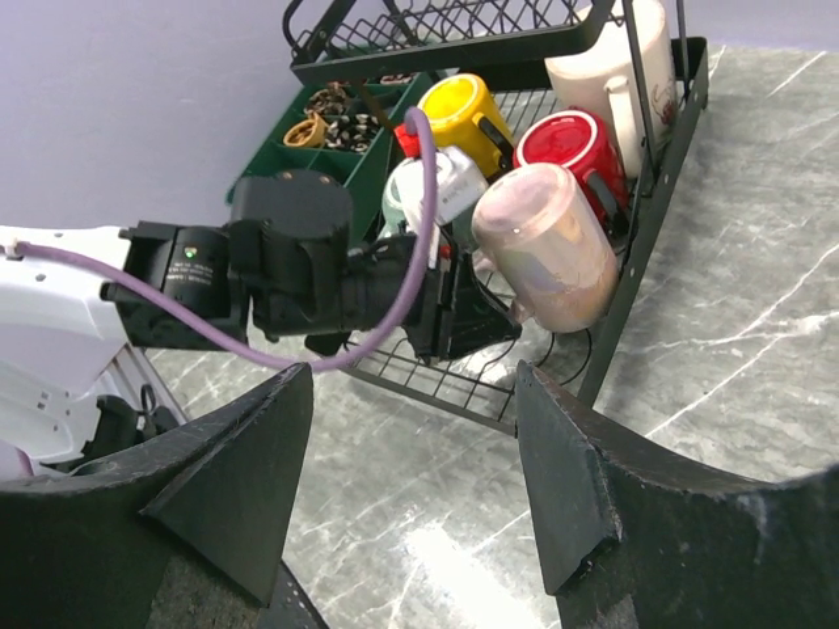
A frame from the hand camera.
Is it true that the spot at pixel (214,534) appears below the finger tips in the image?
yes
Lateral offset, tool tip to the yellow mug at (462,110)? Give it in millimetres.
right 35
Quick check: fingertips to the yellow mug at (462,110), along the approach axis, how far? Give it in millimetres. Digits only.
413
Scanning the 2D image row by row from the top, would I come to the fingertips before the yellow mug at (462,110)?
no
